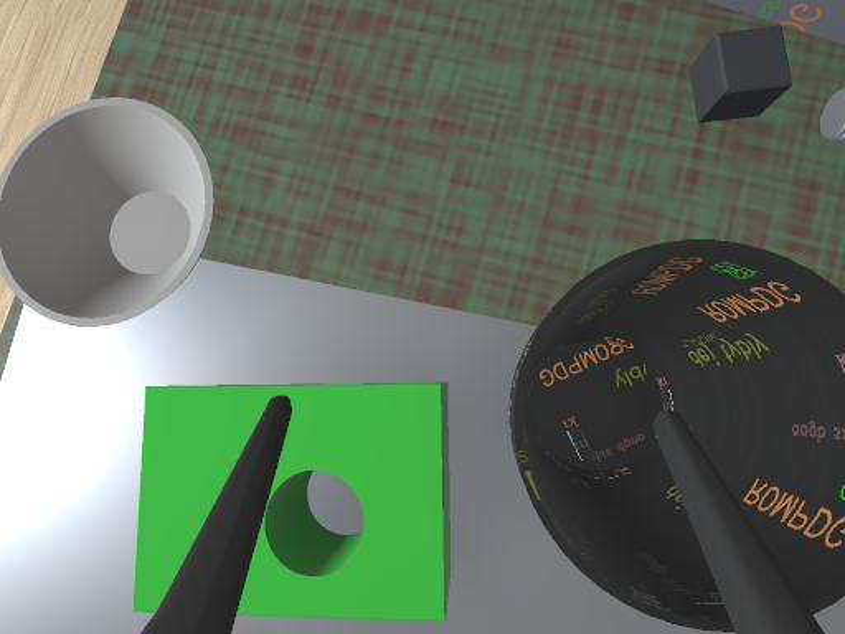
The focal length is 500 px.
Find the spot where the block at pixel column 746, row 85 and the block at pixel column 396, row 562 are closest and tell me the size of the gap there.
16.6 centimetres
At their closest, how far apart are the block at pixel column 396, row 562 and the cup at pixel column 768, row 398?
2.5 centimetres
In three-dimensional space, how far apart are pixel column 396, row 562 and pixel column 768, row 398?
13.1 centimetres
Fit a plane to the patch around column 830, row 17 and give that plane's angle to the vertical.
0°
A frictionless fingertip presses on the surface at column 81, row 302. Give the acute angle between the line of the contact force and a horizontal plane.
35°
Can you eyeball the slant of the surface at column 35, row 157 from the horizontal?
60°
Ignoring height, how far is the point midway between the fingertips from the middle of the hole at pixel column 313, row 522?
7.1 centimetres
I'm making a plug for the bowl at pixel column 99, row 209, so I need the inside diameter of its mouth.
9.3 centimetres
